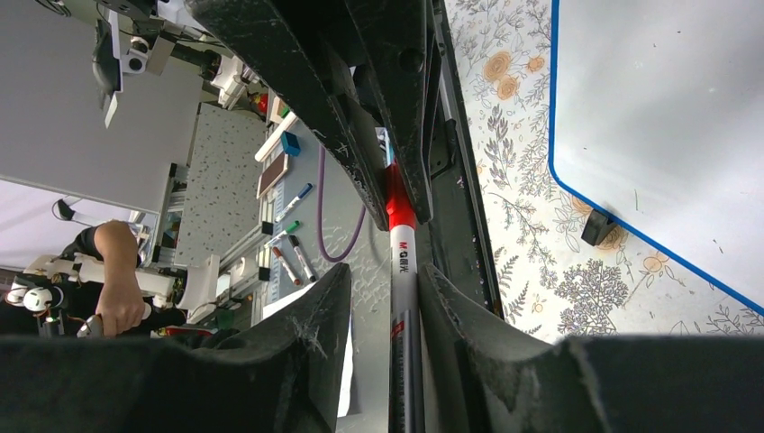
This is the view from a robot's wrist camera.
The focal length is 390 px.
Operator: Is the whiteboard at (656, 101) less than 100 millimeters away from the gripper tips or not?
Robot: nope
